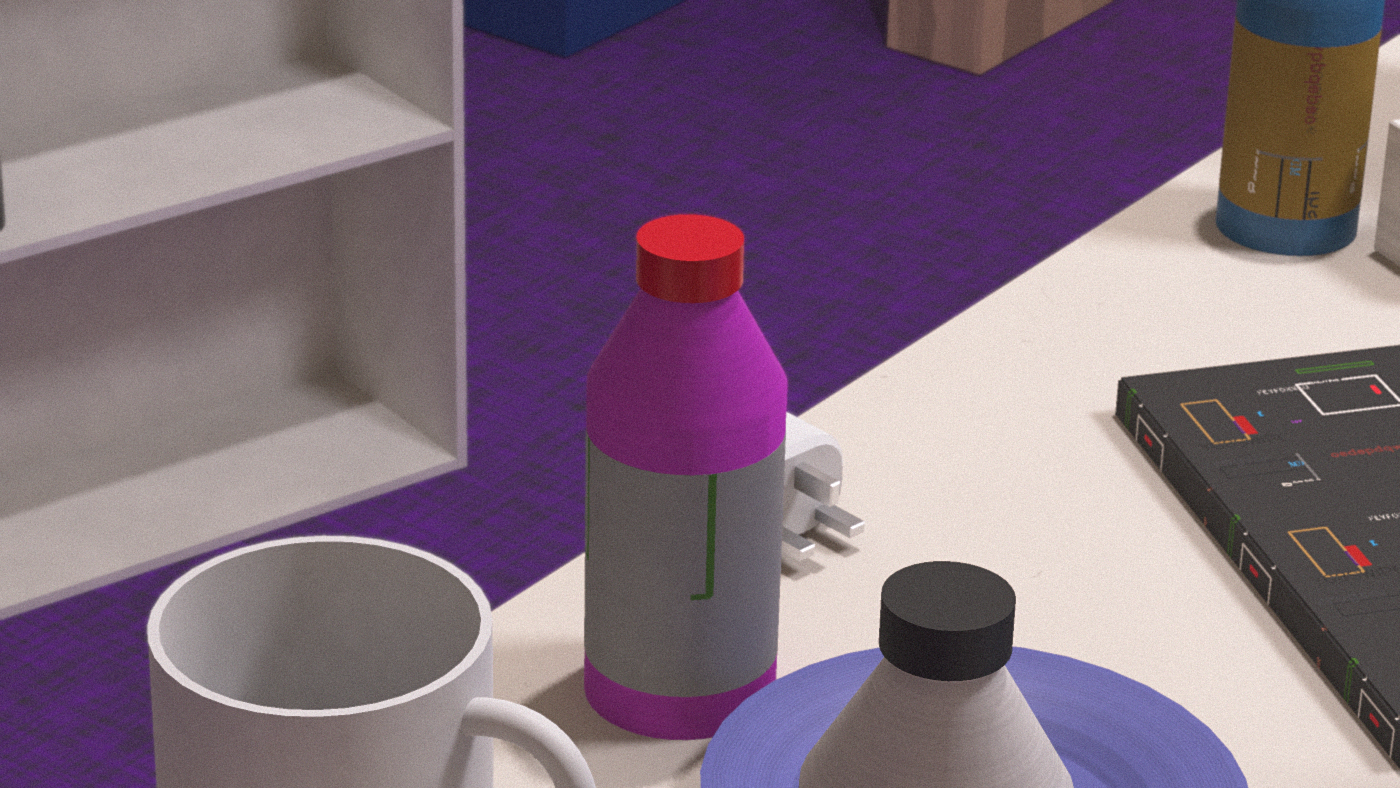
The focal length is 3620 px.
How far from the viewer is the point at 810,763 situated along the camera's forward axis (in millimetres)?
826

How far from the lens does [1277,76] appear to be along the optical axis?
131.6 centimetres

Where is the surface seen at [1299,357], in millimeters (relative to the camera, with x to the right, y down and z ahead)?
(206, -13, 1242)

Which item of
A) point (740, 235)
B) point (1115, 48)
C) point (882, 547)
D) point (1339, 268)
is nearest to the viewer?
point (740, 235)

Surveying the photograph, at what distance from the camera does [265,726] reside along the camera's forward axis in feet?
2.991

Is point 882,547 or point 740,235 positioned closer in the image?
point 740,235

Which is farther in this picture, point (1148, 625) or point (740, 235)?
point (1148, 625)

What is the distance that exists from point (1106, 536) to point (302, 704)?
0.287 m

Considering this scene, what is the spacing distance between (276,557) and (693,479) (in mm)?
118

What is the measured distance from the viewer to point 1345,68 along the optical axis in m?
1.313

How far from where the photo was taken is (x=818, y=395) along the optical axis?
104.59 inches

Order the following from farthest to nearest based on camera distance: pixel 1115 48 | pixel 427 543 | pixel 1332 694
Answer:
1. pixel 1115 48
2. pixel 427 543
3. pixel 1332 694

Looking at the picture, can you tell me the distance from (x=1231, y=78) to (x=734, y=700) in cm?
40.1

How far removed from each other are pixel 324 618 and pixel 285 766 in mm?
87

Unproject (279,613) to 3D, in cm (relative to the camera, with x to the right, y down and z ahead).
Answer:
(-11.5, 6.0, 99.3)

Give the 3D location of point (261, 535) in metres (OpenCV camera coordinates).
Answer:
(-0.298, 0.096, 2.460)

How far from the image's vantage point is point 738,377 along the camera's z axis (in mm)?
1006

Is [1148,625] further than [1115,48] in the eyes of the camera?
No

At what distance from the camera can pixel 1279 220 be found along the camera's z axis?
1340mm

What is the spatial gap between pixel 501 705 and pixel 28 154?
1512mm

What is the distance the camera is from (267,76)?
2.497 metres

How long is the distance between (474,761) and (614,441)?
112mm

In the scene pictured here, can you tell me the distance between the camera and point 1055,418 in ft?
4.034
